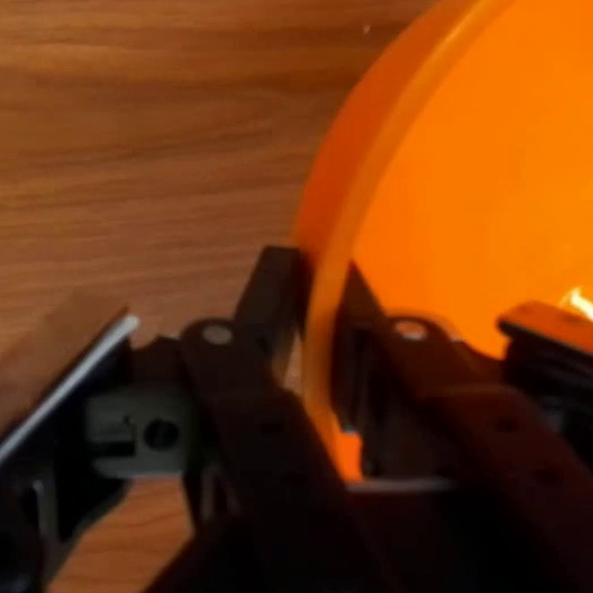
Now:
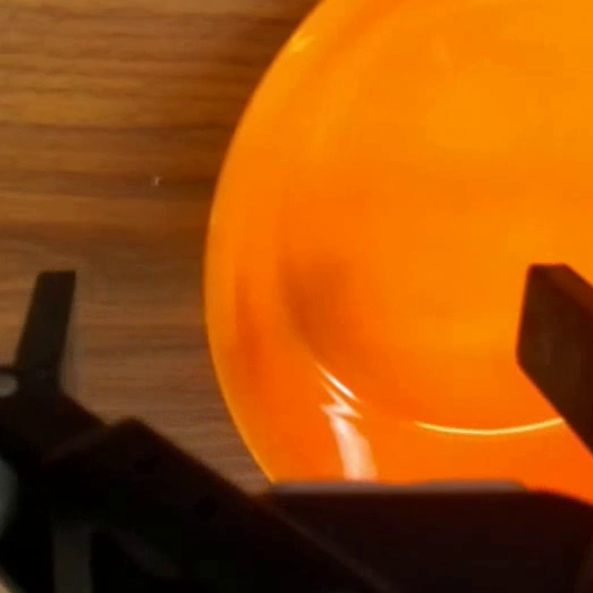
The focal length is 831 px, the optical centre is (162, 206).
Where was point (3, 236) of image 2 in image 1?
[245, 87]
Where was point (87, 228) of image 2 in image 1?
[312, 74]
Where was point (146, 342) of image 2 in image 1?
hidden
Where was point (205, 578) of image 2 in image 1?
on the gripper
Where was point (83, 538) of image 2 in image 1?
on the gripper
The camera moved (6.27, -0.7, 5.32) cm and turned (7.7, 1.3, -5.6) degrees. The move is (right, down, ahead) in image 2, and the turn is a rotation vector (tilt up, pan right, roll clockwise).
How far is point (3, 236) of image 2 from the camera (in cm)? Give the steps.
Match in image 1: (245, 87)
Lens distortion: small
Without the rotation = (245, 87) rotated by (-7.7, -1.3, 5.6) degrees = (231, 207)
Shift in x = 231 − 3 = 228 px
Pixels from centre = 231 − 162 = 69 px
Depth = (focal length × move right − pixels from centre × move ahead) / shift = (831 × 6.27 − 69 × 5.32) / 228 = (5210.37 − 367.08) / 228 = 4843.29 / 228 = 21.2 cm
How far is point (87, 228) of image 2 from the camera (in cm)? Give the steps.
Match in image 1: (312, 74)
Lens distortion: small
Without the rotation = (312, 74) rotated by (-7.7, -1.3, 5.6) degrees = (298, 201)
Shift in x = 298 − 87 = 211 px
Pixels from centre = 298 − 162 = 136 px
Depth = (focal length × move right − pixels from centre × move ahead) / shift = (831 × 6.27 − 136 × 5.32) / 211 = (5210.37 − 723.52) / 211 = 4486.85 / 211 = 21.3 cm
